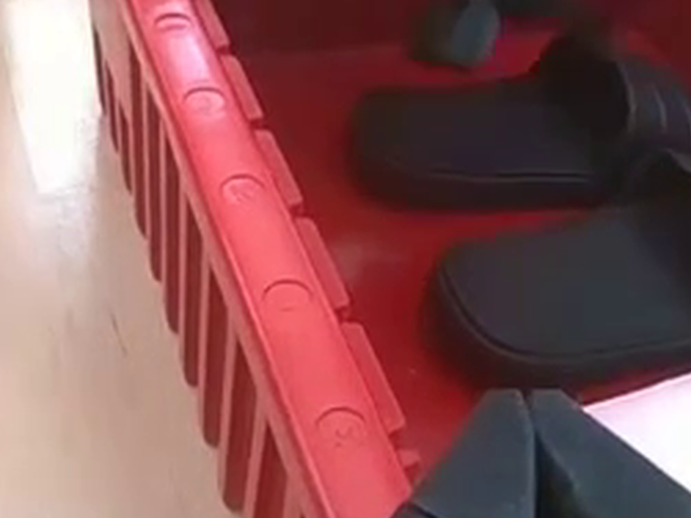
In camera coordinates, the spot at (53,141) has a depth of 51 cm.
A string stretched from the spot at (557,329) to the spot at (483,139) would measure 14 cm.
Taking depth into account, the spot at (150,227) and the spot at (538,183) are 21 cm apart.
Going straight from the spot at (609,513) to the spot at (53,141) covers 48 cm.
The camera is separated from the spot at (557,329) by 41 cm.
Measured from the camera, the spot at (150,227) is 43 cm away.
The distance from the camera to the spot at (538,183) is 49 cm.
